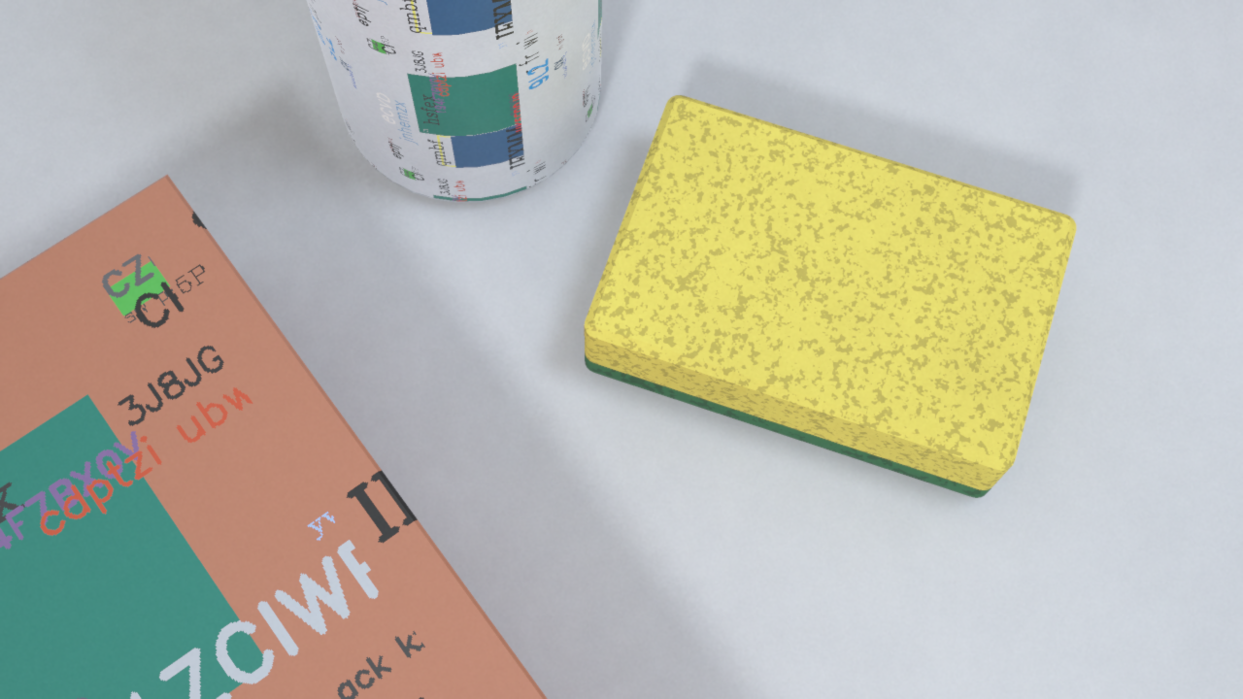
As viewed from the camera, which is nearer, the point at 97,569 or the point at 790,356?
the point at 97,569

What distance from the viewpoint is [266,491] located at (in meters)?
0.315

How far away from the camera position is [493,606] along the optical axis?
1.193ft

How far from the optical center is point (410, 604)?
1.010 feet

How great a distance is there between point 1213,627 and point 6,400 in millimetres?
267

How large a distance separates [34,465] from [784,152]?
178 mm

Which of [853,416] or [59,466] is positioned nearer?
[59,466]

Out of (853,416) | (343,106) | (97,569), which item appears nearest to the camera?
(97,569)

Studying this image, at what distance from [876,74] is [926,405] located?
0.102 meters

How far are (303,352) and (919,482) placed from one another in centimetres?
14.9

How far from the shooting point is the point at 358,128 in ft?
1.246

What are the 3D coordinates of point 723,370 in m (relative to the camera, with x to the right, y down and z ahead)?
(0.023, 0.005, 0.356)

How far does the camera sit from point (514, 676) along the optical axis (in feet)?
0.996

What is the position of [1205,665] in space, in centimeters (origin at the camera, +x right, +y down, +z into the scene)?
(13.2, 7.2, 36.2)

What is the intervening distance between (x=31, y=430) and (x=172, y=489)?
3.1 cm

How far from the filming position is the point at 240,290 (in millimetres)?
329

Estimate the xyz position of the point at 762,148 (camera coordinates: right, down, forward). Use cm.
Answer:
(3.3, -4.7, 37.4)

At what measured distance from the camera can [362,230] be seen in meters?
0.395

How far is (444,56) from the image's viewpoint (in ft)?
1.073

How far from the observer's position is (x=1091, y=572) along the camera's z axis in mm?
369

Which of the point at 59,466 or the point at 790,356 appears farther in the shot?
the point at 790,356

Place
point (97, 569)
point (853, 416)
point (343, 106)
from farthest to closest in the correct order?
point (343, 106)
point (853, 416)
point (97, 569)

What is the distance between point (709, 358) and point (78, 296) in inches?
5.30
